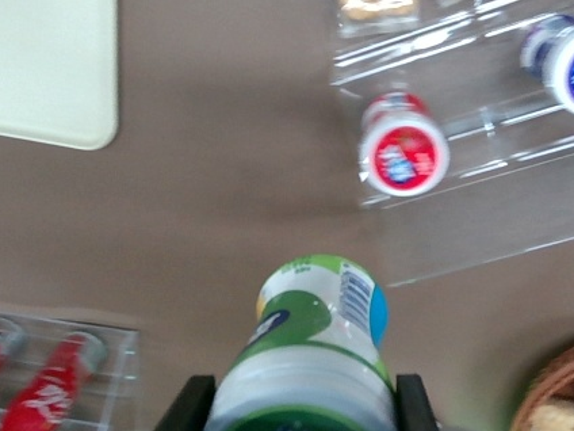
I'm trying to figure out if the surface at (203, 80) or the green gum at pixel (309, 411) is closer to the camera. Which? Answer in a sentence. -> Comparing how far the surface at (203, 80) and the green gum at pixel (309, 411) are from the camera, the nearer is the green gum at pixel (309, 411).
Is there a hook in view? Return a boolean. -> false
